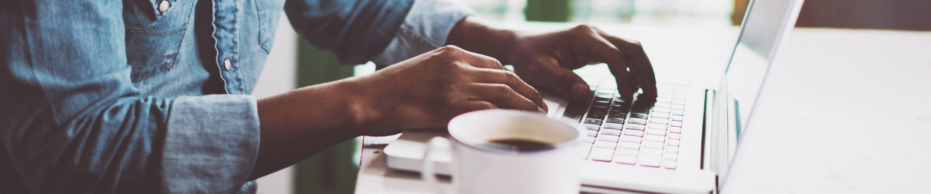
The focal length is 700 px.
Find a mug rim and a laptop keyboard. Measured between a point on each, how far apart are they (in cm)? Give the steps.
Mug rim: pixel (502, 149), depth: about 40.3 cm
Laptop keyboard: pixel (631, 125), depth: about 67.5 cm
Difference in the image plane: about 13.8 cm
Depth difference = 67.5 - 40.3 = 27.2 cm
Total distance = sqrt(difference in the image plane^2 + depth difference^2) = sqrt(13.8^2 + 27.2^2) = 30.5 cm
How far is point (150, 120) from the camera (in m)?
0.552
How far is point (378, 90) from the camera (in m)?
0.598
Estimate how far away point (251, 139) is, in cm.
55.9
